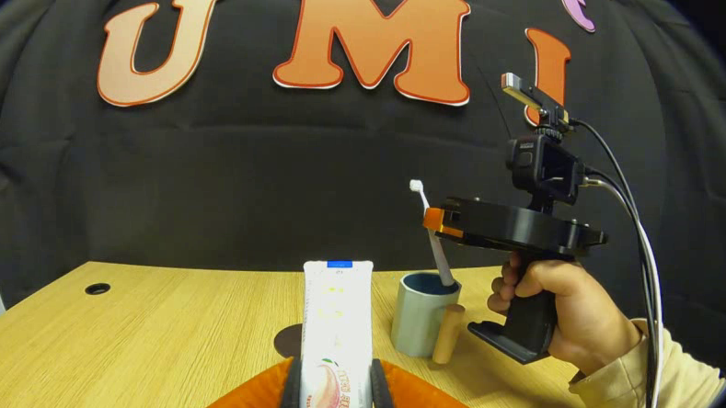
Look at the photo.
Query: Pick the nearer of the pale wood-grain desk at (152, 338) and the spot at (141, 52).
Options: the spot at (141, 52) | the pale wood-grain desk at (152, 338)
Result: the pale wood-grain desk at (152, 338)
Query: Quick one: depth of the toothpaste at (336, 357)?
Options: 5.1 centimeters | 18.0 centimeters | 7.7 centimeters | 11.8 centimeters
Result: 11.8 centimeters
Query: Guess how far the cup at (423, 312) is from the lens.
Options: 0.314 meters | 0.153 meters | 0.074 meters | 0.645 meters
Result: 0.314 meters
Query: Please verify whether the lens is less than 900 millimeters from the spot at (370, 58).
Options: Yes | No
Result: Yes
